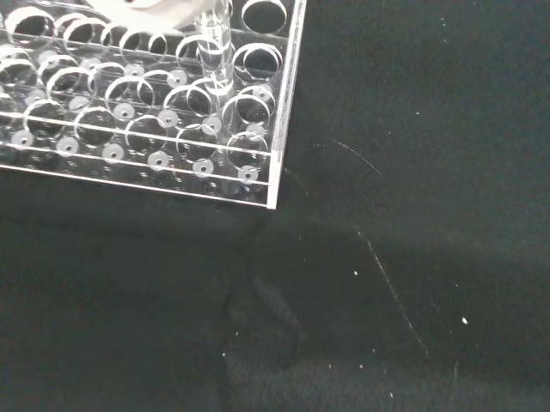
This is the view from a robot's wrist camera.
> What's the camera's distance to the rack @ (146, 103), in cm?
28.5
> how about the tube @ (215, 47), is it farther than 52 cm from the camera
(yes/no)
no
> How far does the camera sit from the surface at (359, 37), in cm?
31.0
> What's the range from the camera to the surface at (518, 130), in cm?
29.5
